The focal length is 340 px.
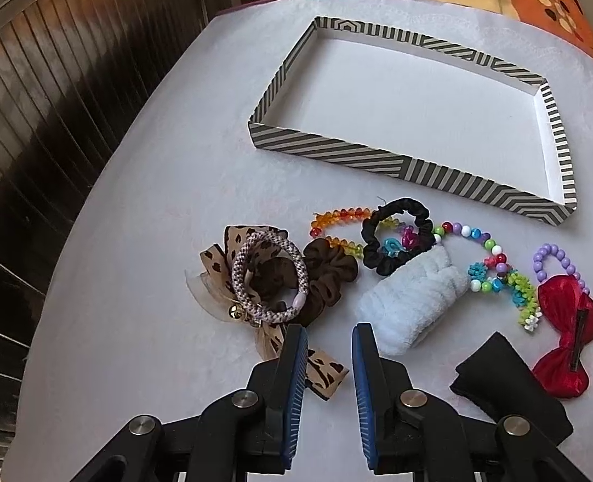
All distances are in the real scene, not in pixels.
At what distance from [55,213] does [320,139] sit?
363mm

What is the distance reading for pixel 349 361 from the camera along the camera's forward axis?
224 millimetres

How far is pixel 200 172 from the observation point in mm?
313

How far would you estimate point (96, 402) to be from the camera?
0.693 feet

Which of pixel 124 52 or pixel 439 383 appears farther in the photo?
pixel 124 52

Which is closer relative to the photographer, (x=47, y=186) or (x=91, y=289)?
(x=91, y=289)

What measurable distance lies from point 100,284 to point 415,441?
0.280 meters

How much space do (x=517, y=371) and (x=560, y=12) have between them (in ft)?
2.220

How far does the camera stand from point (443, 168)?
26.3cm

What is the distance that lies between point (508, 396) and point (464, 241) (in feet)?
0.452

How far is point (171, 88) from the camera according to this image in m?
0.385

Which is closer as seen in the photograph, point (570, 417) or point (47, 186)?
point (570, 417)

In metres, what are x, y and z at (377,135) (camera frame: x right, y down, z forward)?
(0.081, -0.108, 0.326)

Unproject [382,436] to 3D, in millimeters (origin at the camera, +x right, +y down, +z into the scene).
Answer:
(19, 45, 67)

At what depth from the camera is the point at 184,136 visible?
34.0 centimetres

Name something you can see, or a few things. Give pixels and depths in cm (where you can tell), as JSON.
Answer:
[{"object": "slatted wooden wall", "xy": [1, 99]}, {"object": "multicolour bead bracelet", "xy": [489, 264]}, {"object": "empty striped tray", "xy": [402, 165], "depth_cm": 27.9}, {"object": "pale blue scrunchie", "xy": [412, 296], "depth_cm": 20.6}, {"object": "brown scrunchie", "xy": [330, 274], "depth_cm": 23.3}, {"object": "braided hair tie", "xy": [267, 274]}]

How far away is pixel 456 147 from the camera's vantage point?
1.042ft

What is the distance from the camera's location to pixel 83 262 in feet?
0.890
